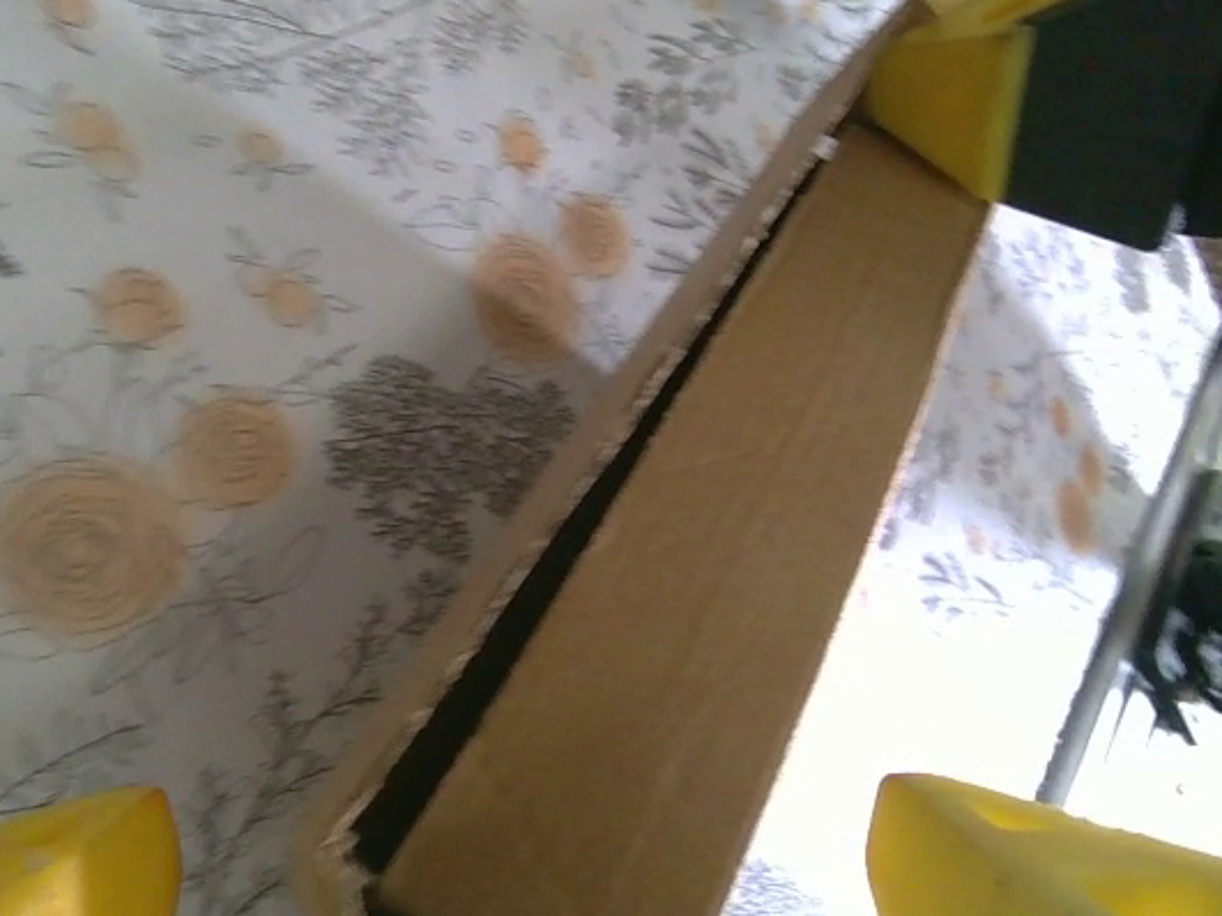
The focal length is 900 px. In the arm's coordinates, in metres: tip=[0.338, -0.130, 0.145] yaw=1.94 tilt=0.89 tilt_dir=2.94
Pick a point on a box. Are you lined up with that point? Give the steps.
Box: at (569, 762)
Spot straight below the gripper: (407, 811)
Error right in the image ≈ 0.021 m
Error up in the image ≈ 0.006 m
Image right, in the arm's axes = (cos(yaw), sin(yaw)) = (cos(1.94), sin(1.94)) = (-0.361, 0.933)
Image up, in the arm's axes = (-sin(yaw), cos(yaw)) = (-0.933, -0.361)
Move = error right × image right + error up × image up = 0.021 × (-0.361, 0.933) + 0.006 × (-0.933, -0.361) = (-0.013, 0.017) m
Goal = tip + move = (0.338, -0.130) + (-0.013, 0.017) = (0.325, -0.113) m
Length of the move = √((-0.013)² + 0.017²) = 0.021 m
Lined up (within 0.02 m)? 0.021 ≥ 0.02, so no
